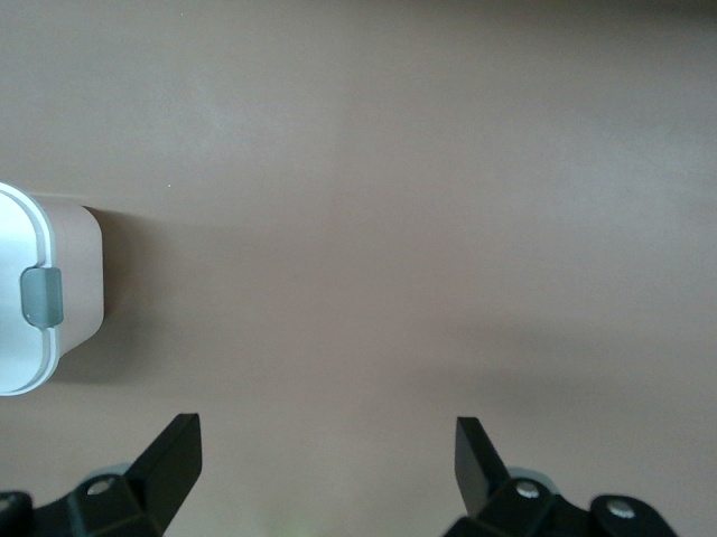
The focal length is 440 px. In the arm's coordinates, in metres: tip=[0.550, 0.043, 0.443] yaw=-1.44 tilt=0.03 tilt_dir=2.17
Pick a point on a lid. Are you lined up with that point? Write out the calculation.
Lid: at (30, 282)
Spot straight below the gripper: (359, 272)
Error right in the image ≈ -0.336 m
Error up in the image ≈ 0.013 m (measured parallel to the ground, though from here the point appears below the landing spot)
Image right, in the arm's axes = (cos(yaw), sin(yaw)) = (cos(-1.44), sin(-1.44)) = (0.130, -0.991)
Image up, in the arm's axes = (-sin(yaw), cos(yaw)) = (0.991, 0.130)
Move = error right * image right + error up * image up = -0.336 * (0.130, -0.991) + 0.013 * (0.991, 0.130) = (-0.031, 0.335) m
Target = tip + move = (0.550, 0.043) + (-0.031, 0.335) = (0.519, 0.378) m
Distance to move = sqrt((-0.031)^2 + 0.335^2) = 0.336 m
Lined up (within 0.02 m)? 0.336 >= 0.02, so no
